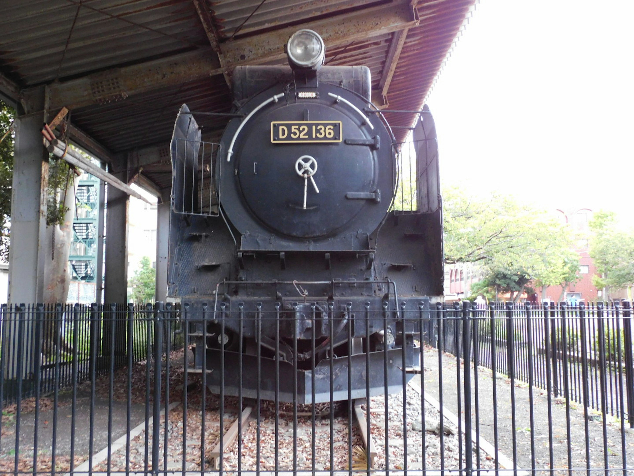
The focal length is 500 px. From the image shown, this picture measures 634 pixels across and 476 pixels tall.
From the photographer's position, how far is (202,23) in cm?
664

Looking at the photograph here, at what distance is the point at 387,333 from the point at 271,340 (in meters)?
1.26

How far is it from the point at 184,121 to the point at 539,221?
17.5 m

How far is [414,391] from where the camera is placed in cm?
700

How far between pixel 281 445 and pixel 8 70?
6.28m

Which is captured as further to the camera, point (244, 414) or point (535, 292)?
point (535, 292)

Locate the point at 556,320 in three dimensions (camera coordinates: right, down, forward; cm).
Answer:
(200, 68, 418)

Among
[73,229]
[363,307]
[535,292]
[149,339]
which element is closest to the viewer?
[149,339]

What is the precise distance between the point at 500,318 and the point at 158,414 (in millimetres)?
2740

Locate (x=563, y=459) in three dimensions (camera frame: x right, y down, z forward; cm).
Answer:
(221, 199, 449)

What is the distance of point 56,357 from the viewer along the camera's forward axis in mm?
3846

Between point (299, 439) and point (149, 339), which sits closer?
point (149, 339)

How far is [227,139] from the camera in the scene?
5156 millimetres

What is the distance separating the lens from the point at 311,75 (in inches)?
209

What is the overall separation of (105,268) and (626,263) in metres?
30.7

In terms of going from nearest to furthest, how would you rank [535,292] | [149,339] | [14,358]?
1. [149,339]
2. [14,358]
3. [535,292]

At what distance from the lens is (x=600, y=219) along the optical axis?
35656mm

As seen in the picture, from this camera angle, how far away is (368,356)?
360 cm

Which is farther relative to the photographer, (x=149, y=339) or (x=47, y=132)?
(x=47, y=132)

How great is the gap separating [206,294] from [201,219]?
83 centimetres

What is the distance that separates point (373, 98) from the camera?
10.5 metres

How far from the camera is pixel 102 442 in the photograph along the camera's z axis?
4.94 m

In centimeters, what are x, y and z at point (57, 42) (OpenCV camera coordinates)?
(-348, -261, 669)
